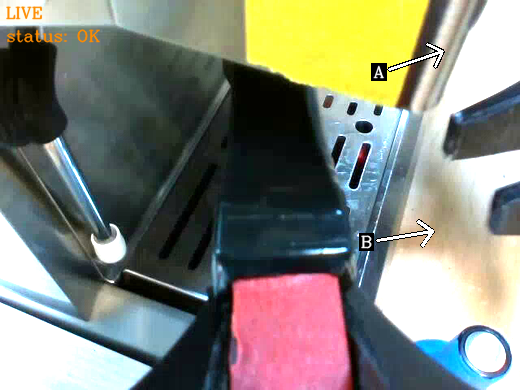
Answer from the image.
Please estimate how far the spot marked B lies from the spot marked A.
About 10.9 inches.
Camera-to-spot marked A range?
About 2.8 inches.
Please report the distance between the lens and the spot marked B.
About 13.1 inches.
